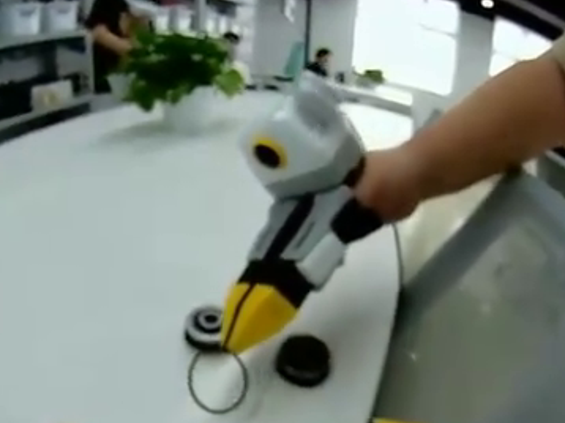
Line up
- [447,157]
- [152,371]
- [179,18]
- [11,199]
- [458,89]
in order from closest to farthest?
[152,371] < [447,157] < [11,199] < [179,18] < [458,89]

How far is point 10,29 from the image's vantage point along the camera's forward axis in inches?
52.23

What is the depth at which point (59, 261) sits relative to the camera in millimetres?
324

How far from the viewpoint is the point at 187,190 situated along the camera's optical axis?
0.528 meters

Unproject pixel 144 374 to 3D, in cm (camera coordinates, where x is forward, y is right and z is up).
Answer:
(21.6, -10.3, -12.3)

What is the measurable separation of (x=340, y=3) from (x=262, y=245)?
209.01 inches

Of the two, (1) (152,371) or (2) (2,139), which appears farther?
(2) (2,139)

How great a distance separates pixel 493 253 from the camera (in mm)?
277

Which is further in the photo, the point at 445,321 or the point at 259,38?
the point at 259,38

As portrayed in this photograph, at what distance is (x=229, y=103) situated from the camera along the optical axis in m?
1.388

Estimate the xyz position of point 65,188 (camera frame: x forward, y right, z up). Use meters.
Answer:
(0.508, -0.379, 0.056)

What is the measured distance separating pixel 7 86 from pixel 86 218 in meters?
2.099

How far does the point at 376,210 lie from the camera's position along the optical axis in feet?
0.840

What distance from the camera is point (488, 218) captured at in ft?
0.962

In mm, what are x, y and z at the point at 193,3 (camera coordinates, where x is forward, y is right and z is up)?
(3062, -817, 2305)

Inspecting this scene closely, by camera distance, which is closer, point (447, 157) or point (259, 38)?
point (447, 157)

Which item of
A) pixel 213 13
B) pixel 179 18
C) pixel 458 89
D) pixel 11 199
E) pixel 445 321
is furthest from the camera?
pixel 458 89

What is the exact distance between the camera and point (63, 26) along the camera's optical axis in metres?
1.698

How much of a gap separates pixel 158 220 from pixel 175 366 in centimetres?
24.5

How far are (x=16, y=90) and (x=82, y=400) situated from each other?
239.9cm

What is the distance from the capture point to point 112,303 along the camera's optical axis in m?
0.279

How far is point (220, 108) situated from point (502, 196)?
3.785 feet

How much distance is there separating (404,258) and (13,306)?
0.467 m
